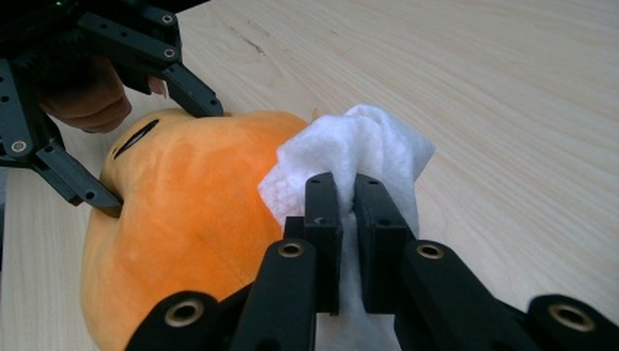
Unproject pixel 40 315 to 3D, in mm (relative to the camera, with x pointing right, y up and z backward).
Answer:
(-158, -81, -185)

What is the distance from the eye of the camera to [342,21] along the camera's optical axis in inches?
14.56

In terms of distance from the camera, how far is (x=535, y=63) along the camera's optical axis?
273 mm

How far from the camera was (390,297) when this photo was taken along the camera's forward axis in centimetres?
7.6

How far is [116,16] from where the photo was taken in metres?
0.164

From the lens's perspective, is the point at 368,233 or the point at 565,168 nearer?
the point at 368,233

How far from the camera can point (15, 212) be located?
0.242 m

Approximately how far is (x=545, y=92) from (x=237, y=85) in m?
0.265

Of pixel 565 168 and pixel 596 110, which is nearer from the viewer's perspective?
pixel 565 168

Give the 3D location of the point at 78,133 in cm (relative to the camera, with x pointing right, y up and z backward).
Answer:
(-21.7, 4.0, -29.6)

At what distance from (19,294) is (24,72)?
13.8 cm

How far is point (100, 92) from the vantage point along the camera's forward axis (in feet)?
0.643

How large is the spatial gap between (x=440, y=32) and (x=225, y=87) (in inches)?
8.91

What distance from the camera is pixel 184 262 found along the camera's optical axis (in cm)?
10.6

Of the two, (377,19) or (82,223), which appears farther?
(377,19)

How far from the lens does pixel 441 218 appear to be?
0.190 meters

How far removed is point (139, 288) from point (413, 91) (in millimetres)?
245

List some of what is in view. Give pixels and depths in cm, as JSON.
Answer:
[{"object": "white wipe", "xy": [351, 157], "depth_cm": 10.1}]
